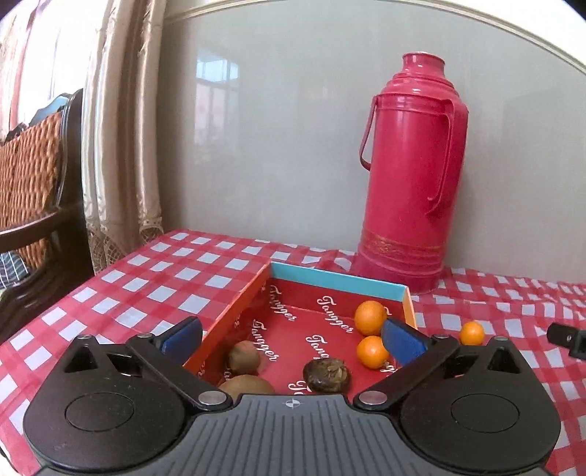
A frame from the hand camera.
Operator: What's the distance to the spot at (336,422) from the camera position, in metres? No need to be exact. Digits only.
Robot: 0.05
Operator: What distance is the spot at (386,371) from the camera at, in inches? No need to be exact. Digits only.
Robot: 10
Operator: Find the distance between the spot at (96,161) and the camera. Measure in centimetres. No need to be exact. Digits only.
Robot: 45
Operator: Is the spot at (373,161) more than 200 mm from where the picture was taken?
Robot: yes
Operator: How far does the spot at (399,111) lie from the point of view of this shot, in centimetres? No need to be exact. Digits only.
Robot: 31
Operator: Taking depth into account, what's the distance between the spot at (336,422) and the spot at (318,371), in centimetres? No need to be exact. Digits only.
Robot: 18
